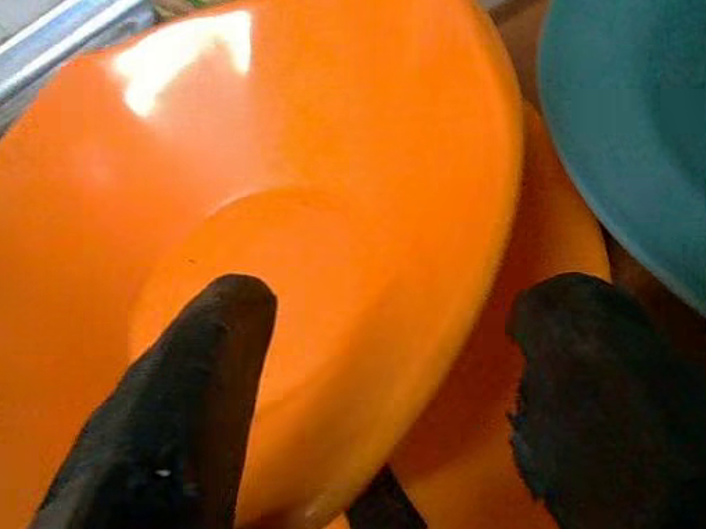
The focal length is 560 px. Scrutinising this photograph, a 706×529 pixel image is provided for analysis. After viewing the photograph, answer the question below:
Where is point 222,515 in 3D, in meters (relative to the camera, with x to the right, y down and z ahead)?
(-0.017, 0.032, 0.073)

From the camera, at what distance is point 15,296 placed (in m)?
0.185

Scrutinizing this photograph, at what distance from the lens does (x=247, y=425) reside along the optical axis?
0.087 meters

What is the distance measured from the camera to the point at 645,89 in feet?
0.467

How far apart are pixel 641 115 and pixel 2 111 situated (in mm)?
462

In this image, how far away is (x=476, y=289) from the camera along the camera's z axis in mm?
90

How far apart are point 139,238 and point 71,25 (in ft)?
1.092

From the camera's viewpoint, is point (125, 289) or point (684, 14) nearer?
point (684, 14)

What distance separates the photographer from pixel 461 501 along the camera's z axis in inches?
4.48

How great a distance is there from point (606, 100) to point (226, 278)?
0.108m

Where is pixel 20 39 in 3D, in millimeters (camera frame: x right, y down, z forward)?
(-279, -188, 454)

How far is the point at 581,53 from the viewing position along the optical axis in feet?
0.502

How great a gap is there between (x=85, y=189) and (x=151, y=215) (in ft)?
0.083

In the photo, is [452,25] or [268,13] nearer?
[452,25]

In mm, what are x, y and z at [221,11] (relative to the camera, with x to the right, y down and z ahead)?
(-47, -90, 194)

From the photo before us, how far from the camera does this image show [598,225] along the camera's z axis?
0.141 metres

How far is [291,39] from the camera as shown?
7.26 inches

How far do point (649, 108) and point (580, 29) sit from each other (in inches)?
1.39

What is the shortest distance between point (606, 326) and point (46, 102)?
20.9cm

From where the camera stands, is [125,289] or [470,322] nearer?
[470,322]

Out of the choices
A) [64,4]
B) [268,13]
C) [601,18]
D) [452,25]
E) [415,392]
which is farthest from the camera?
[64,4]

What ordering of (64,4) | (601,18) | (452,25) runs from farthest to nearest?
(64,4)
(601,18)
(452,25)

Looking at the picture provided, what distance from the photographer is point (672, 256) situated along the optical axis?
4.42 inches
